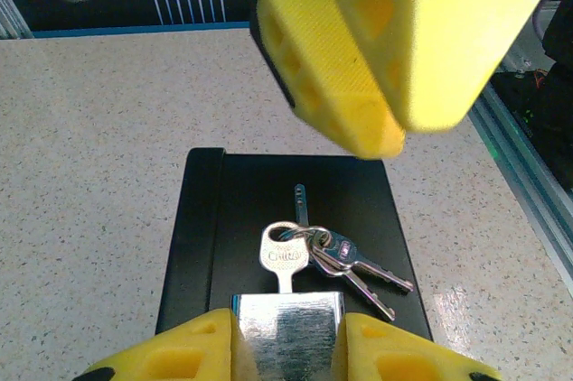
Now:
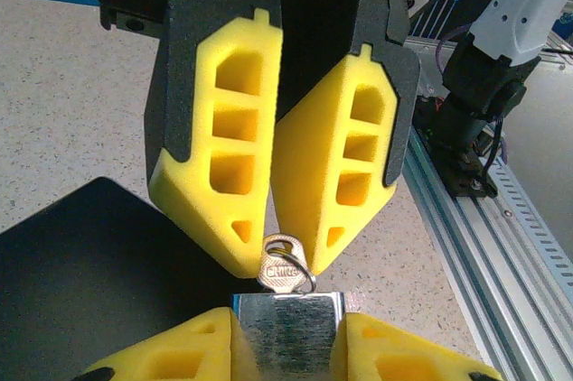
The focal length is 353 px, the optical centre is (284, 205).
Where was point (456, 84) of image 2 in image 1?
[564, 51]
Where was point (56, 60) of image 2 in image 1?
[134, 89]
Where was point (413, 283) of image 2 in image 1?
[522, 297]
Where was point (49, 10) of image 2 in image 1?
[127, 43]
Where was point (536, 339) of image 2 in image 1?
out of view
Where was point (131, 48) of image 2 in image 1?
[199, 66]
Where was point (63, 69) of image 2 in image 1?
[140, 96]
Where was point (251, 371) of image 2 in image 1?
moved
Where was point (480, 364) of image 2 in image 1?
on the gripper
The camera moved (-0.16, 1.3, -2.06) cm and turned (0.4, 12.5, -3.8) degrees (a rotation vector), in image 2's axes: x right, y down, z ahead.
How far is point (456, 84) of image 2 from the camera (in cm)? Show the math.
In image 1: (564, 51)
Lens distortion: small
With the camera's turn undone = (564, 51) rotated by (-0.4, -12.5, 3.8) degrees = (463, 88)
Disparity in x = 463 - 456 = 7 px, too small to triangulate
Depth by eye ≈ 42.0 cm
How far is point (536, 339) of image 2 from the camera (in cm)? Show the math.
In image 1: out of view, so can't triangulate
Depth by eye ≈ 33.8 cm
